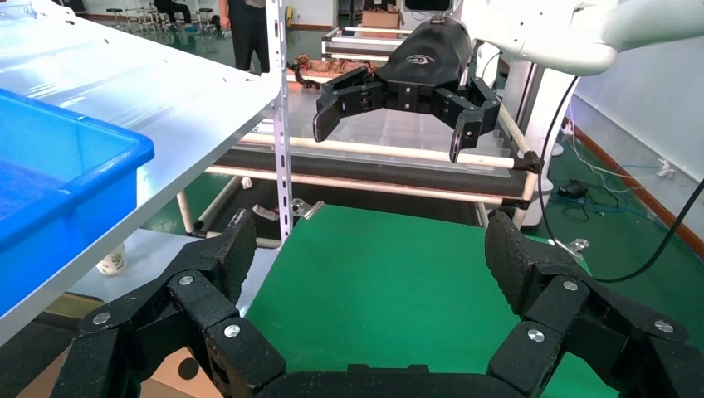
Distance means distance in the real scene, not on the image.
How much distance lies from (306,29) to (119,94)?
553.9 centimetres

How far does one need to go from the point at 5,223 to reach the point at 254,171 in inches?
37.96

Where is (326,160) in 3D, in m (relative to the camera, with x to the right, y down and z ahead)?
(-0.083, -0.137, 1.150)

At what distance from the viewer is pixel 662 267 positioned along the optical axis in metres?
2.22

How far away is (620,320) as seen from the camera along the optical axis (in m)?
0.10

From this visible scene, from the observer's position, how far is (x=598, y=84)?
141.82 inches

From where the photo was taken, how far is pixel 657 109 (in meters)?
2.83

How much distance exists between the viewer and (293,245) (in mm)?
754

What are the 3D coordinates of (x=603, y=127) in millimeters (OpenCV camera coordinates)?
(2433, -739, 3468)

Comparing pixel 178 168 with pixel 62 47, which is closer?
pixel 178 168

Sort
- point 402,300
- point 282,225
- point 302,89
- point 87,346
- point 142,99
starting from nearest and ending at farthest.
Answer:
1. point 87,346
2. point 142,99
3. point 402,300
4. point 282,225
5. point 302,89

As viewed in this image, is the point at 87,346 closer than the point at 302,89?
Yes

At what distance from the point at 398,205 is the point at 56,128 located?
126.3 centimetres

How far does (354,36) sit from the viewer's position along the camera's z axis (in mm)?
3368

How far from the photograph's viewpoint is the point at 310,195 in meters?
1.47

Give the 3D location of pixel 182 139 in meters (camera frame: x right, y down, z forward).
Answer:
(-0.218, -0.081, 0.459)

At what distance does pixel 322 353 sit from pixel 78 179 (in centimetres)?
40.7

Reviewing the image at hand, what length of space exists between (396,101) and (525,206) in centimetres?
89.2

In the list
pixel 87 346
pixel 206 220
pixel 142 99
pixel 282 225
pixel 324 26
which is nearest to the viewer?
pixel 87 346

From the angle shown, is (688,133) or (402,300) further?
(688,133)

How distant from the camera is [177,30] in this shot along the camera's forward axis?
521.3 centimetres

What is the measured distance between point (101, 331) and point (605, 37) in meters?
0.68

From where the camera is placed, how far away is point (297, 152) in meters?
1.17
